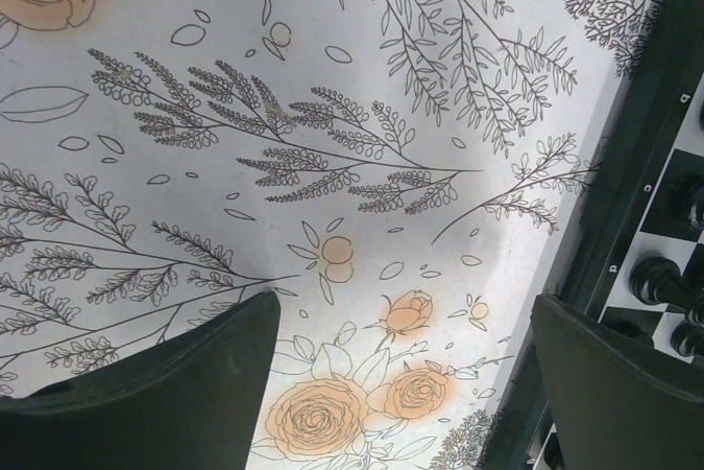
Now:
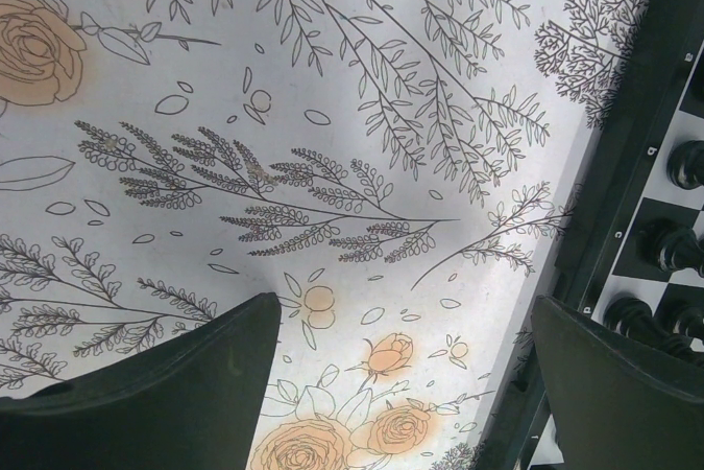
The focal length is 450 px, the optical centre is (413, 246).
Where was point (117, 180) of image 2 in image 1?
[131, 115]
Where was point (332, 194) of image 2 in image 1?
[352, 138]
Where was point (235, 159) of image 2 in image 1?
[253, 96]
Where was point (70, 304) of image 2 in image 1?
[83, 247]
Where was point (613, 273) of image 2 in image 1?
[641, 230]
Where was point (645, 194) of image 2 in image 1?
[676, 146]
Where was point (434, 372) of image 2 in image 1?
[453, 333]
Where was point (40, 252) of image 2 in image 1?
[53, 189]
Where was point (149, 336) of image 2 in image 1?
[164, 284]
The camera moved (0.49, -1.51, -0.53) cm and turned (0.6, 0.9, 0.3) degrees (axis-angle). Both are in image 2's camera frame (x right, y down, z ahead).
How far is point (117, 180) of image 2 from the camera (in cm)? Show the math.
Match in image 1: (131, 115)
Lens distortion: small
With the camera's turn undone = (131, 115) rotated by (-0.6, -0.9, -0.3) degrees = (121, 120)
Disparity in y = 120 − 180 = -60 px
Pixels from centre = 120 − 246 = -126 px
Depth = (focal length × move down − pixels from centre × move ahead) ÷ disparity = (450 × (-1.51) − (-126) × (-0.53)) ÷ (-60) = (-679.5 − 66.78) ÷ (-60) = -746.28 ÷ (-60) = 12.4 cm
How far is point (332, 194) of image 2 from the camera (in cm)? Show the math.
Match in image 1: (352, 138)
Lens distortion: small
With the camera's turn undone = (352, 138) rotated by (-0.6, -0.9, -0.3) degrees = (344, 143)
Disparity in y = 143 − 194 = -51 px
Pixels from centre = 143 − 246 = -103 px
Depth = (focal length × move down − pixels from centre × move ahead) ÷ disparity = (450 × (-1.51) − (-103) × (-0.53)) ÷ (-51) = (-679.5 − 54.59) ÷ (-51) = -734.09 ÷ (-51) = 14.4 cm
